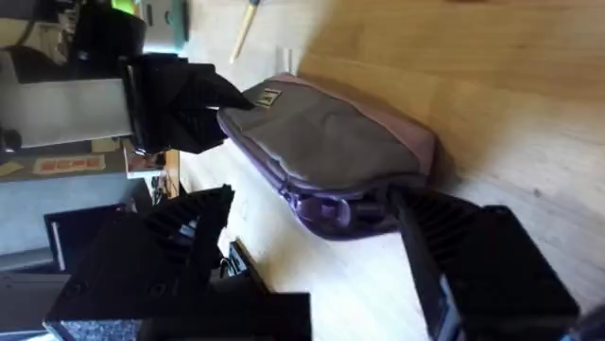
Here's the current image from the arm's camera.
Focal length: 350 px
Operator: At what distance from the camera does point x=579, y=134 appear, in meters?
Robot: 0.165
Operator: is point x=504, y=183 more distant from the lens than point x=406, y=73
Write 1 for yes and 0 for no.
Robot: 0
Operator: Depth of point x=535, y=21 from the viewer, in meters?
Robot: 0.177
